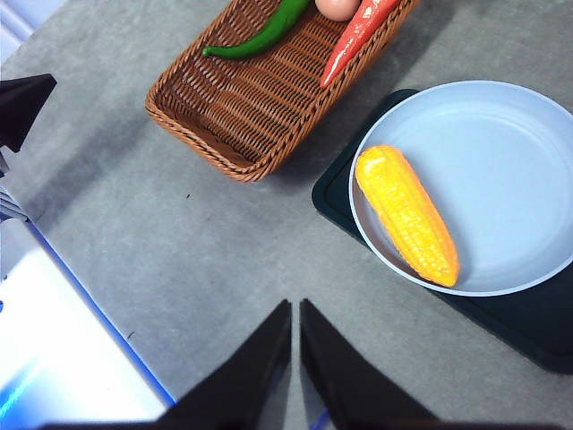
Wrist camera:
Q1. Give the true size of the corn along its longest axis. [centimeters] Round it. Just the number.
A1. 13

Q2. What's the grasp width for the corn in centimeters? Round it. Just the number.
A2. 4

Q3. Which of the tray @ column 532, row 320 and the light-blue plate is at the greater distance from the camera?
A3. light-blue plate

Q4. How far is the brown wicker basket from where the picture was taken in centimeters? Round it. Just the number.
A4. 47

